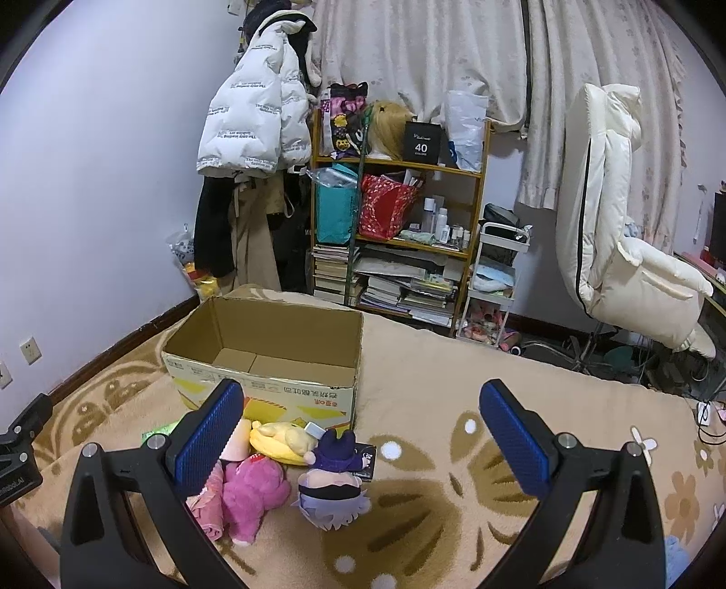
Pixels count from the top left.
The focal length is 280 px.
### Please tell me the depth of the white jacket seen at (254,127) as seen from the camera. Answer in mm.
757 millimetres

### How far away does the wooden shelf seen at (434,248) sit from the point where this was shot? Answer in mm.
1072 millimetres

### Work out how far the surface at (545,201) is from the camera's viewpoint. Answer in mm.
892 millimetres

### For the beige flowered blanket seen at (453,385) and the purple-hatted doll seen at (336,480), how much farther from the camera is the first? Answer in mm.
198 millimetres

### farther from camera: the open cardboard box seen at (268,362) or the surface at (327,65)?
the surface at (327,65)

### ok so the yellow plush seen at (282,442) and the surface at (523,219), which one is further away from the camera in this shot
the surface at (523,219)

